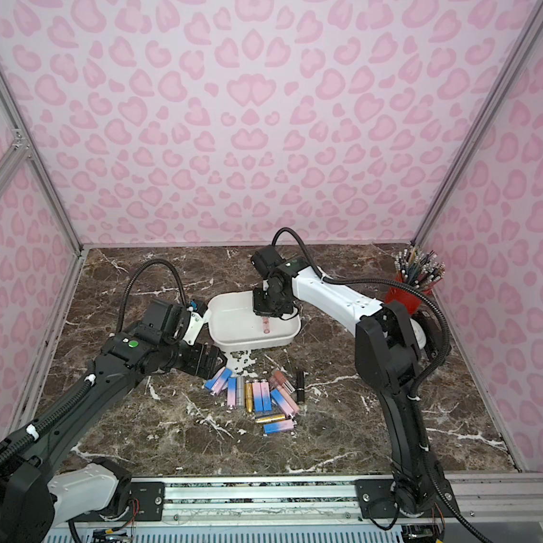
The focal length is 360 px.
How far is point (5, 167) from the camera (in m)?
0.866
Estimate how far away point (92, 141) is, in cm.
98.6
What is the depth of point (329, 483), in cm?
78.0
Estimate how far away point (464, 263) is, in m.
1.051
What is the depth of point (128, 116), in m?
0.942
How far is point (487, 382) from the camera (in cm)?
96.1
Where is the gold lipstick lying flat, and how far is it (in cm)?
(275, 417), 85.3 cm
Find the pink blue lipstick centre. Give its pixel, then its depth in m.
(262, 401), 0.876 m
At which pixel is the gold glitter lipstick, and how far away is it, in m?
(248, 384), 0.909 m
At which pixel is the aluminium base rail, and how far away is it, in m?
(312, 505), 0.749 m
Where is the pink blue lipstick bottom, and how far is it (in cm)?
(286, 425), 84.0 cm
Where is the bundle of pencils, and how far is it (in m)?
(421, 271), 0.923 m
